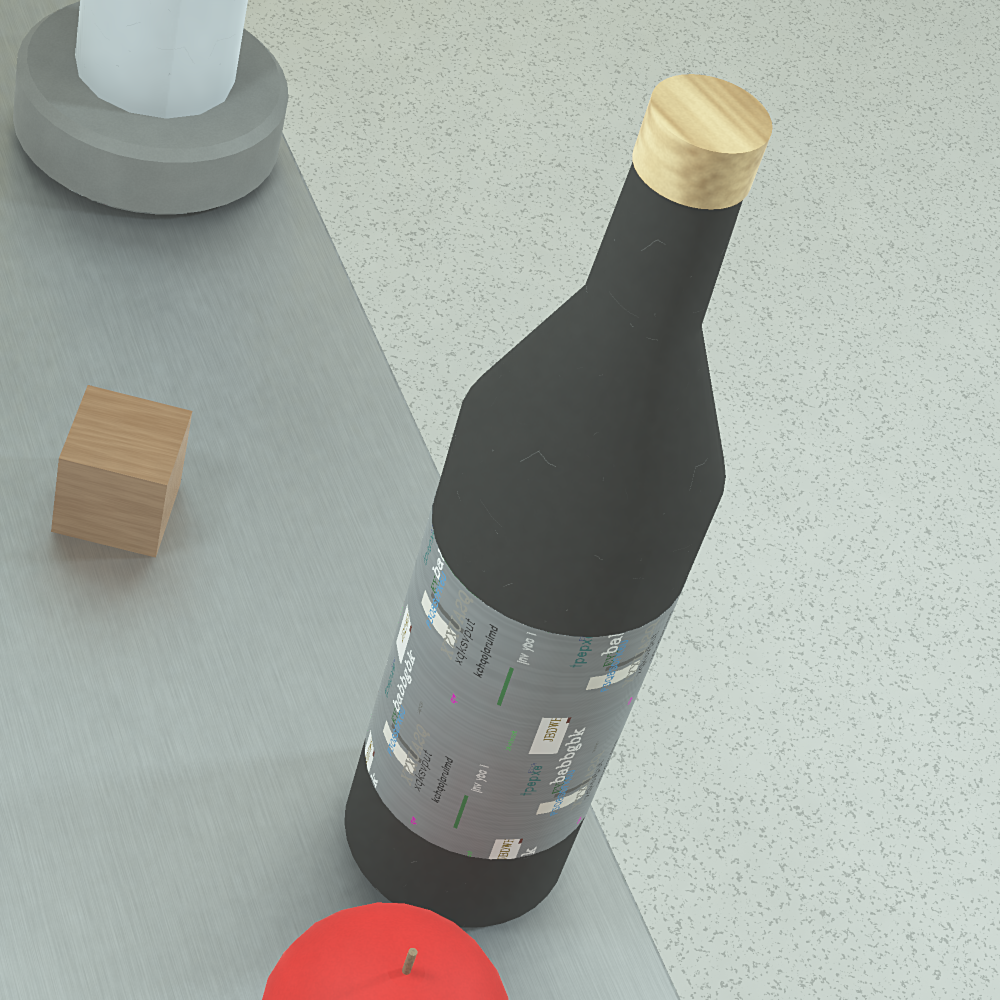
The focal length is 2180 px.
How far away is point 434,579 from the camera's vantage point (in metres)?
0.61

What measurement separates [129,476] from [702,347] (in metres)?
0.26

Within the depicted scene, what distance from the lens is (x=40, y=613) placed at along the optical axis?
2.473ft

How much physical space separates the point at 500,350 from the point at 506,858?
1233 mm

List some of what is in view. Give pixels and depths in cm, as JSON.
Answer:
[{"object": "bottle", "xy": [559, 541], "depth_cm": 57.2}]

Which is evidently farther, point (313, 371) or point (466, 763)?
point (313, 371)

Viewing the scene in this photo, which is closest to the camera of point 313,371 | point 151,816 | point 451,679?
point 451,679

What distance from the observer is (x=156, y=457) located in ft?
2.50

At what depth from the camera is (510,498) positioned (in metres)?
0.57

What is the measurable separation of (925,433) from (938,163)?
414 millimetres

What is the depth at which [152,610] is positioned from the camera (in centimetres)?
76.6

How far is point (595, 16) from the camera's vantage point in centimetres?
227.2

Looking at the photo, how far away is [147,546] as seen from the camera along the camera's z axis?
77.9 cm

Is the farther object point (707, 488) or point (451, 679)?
point (451, 679)

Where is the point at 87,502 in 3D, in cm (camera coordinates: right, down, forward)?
(-14.5, 0.1, 76.6)

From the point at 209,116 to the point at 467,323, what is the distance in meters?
1.00

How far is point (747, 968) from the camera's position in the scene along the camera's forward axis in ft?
4.95

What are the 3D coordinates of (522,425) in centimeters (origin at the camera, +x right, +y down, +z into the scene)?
(0.6, -1.9, 56.9)
